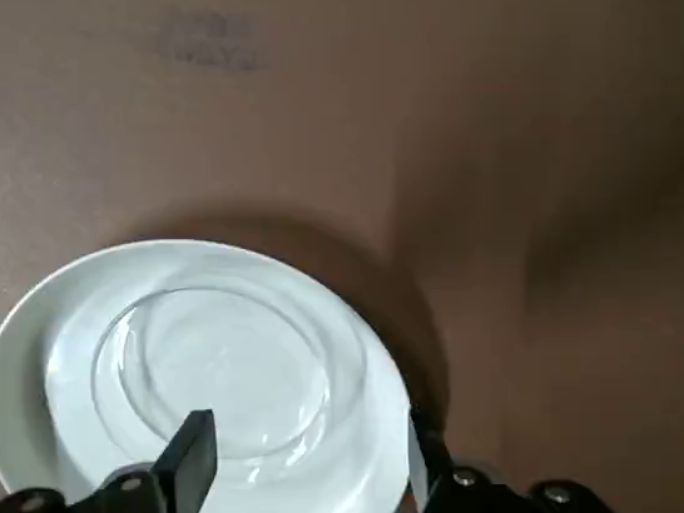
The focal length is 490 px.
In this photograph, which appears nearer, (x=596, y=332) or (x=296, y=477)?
(x=596, y=332)

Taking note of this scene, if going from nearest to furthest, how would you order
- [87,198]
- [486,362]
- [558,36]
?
[558,36]
[87,198]
[486,362]

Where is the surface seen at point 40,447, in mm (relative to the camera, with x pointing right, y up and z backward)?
(-141, -90, -225)

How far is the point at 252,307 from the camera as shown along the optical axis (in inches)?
8.03

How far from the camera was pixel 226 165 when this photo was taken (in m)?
0.188

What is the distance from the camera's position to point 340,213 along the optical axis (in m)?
0.194

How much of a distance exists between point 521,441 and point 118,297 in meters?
0.194

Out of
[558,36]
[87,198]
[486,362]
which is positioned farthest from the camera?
[486,362]

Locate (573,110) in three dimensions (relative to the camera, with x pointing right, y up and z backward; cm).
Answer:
(8.6, 5.5, -18.0)

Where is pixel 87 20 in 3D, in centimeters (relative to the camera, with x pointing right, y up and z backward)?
(-9.2, 8.5, -17.2)

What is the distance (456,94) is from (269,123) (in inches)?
2.77

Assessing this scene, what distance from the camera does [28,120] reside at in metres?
0.184

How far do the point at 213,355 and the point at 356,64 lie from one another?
0.441 feet

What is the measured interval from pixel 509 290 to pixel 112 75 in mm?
177

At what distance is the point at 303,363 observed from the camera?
0.698 feet

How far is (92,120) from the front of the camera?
18.3 centimetres

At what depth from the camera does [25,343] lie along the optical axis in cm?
20.4

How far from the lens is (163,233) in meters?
0.198

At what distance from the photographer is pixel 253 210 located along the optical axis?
194 millimetres

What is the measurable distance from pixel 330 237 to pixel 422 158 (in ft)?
0.157

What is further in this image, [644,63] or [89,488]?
[89,488]

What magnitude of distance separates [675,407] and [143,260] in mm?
242

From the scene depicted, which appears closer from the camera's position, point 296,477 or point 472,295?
point 472,295
